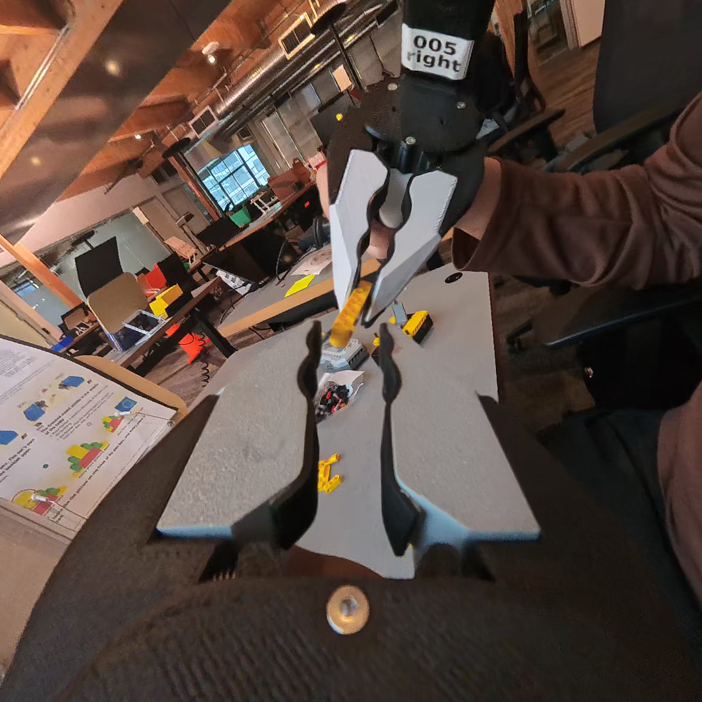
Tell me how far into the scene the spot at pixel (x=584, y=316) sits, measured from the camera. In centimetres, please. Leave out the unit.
42.0
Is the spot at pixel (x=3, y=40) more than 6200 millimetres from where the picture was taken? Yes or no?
no
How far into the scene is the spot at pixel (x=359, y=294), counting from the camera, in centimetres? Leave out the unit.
18.7
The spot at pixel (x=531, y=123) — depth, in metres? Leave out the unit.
1.179
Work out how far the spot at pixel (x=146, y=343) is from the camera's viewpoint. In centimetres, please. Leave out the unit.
195.9
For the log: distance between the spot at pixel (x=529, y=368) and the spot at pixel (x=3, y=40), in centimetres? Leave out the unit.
583.0
